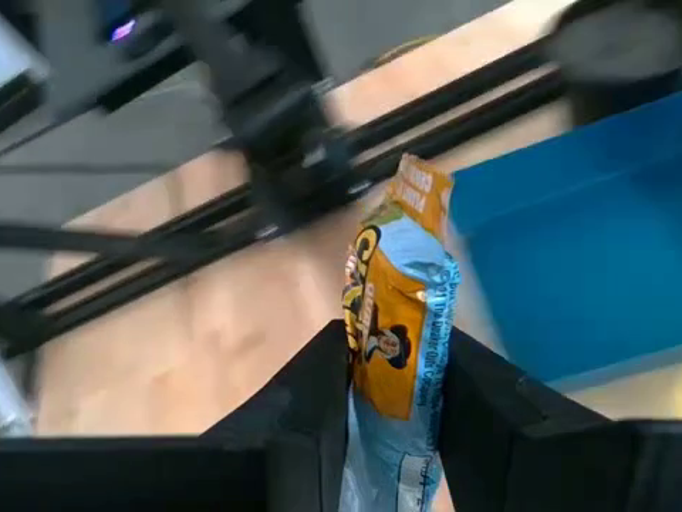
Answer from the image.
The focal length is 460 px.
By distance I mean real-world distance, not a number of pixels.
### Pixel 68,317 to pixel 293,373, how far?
55.0 centimeters.

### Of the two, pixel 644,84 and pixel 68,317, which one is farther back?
Pixel 68,317.

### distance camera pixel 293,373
7.6 centimeters.

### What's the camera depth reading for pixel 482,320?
38.0 centimeters.

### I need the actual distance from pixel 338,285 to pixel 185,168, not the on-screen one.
31.4 centimeters.

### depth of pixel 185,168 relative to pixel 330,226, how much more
13.8 centimeters.

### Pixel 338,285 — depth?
44.5 centimeters.

